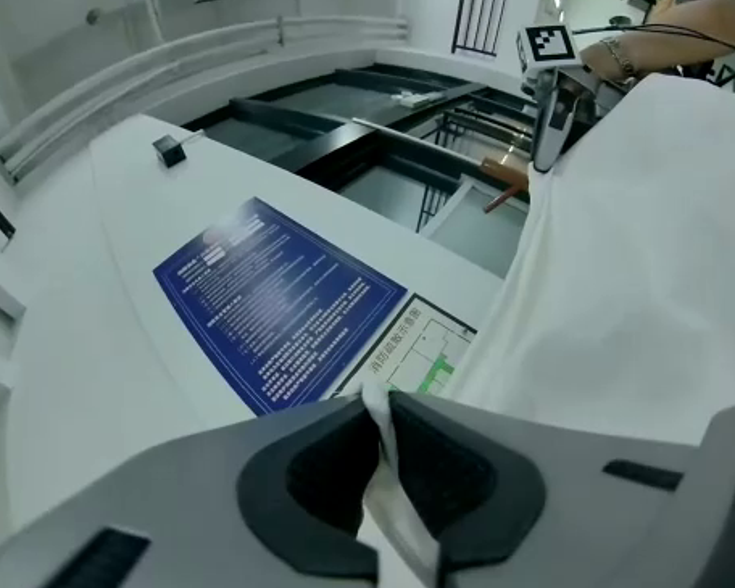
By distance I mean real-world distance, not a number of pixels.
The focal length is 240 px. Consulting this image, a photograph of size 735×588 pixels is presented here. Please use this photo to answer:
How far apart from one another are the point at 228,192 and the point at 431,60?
4004mm

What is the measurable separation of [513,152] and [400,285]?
1871mm

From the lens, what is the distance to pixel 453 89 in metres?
2.093

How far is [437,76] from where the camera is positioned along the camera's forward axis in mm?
2726

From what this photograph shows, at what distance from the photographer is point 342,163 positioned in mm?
1280

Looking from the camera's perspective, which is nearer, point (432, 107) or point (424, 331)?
point (424, 331)

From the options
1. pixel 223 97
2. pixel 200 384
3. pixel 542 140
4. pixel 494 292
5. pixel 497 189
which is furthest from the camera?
pixel 223 97

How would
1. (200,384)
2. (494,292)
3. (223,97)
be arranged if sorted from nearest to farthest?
(200,384) < (494,292) < (223,97)

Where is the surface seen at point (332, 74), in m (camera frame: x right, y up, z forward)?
(-0.546, 3.168, 2.754)

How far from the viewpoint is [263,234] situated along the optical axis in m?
0.494

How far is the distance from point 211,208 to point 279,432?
0.660 metres

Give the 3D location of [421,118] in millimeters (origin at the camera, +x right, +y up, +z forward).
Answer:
(422, 1399, 1636)

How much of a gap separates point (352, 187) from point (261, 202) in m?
0.882

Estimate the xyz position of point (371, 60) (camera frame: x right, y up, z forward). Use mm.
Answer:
(20, 3847, 3018)

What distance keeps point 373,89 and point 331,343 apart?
3.632 meters

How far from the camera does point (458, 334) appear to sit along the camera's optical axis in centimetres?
37.9

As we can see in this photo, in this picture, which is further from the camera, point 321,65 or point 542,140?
point 321,65

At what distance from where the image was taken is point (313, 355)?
0.362m

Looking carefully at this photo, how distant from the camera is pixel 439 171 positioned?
130.6cm

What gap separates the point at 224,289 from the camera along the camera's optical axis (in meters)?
0.423

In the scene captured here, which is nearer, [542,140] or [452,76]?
[542,140]

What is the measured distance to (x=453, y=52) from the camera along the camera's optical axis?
308.2 cm

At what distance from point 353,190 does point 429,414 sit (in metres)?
1.383
